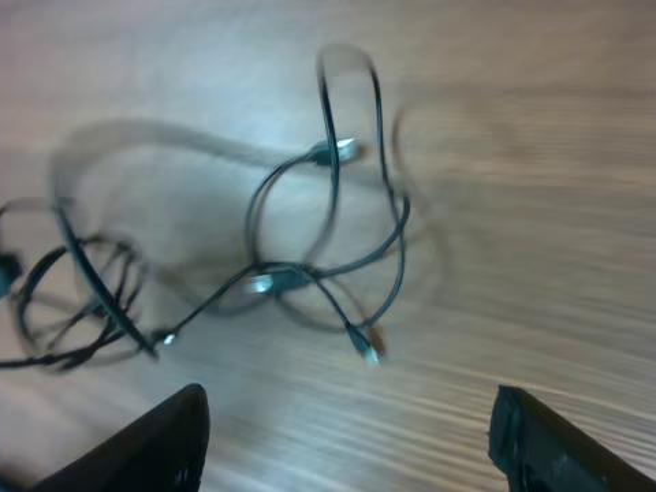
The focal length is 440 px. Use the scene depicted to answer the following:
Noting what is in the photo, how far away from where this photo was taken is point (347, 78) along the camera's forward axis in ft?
0.98

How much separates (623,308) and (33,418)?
0.55m

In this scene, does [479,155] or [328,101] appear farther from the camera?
[328,101]

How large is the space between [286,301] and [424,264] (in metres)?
0.11

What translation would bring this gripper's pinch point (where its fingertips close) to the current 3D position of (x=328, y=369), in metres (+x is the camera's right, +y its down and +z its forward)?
(-0.005, 0.054, 0.223)

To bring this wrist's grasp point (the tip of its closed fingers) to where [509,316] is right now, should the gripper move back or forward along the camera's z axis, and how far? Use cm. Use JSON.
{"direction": "forward", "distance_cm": 16.5}

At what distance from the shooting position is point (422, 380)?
0.29 meters

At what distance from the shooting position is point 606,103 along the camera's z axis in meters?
0.23

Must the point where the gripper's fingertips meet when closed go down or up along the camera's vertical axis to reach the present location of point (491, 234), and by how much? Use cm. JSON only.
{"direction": "up", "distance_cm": 4.2}

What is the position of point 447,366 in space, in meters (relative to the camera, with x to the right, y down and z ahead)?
(0.077, 0.077, 0.278)

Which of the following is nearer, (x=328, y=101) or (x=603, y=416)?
(x=603, y=416)

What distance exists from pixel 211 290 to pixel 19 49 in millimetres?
331

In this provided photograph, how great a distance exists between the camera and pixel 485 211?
26.2 centimetres

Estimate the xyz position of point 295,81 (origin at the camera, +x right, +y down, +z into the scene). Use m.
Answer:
(-0.022, -0.118, 0.318)

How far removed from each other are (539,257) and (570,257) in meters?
0.02

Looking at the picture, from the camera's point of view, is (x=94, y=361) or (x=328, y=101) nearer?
(x=328, y=101)

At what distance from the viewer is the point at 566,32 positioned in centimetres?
23.7

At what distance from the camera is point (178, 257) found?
1.236ft

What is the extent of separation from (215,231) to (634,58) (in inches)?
11.76

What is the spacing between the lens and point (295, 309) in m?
0.33

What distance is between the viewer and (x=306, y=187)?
1.043 ft

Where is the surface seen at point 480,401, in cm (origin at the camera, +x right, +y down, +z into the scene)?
(9.5, 9.7, 27.0)

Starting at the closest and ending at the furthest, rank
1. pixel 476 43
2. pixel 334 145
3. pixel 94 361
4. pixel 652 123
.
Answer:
pixel 652 123, pixel 476 43, pixel 334 145, pixel 94 361

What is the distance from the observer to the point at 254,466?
353 millimetres

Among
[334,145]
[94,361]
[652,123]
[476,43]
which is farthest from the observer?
[94,361]

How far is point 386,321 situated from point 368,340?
0.063 ft

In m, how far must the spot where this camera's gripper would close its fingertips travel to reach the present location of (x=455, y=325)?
0.20
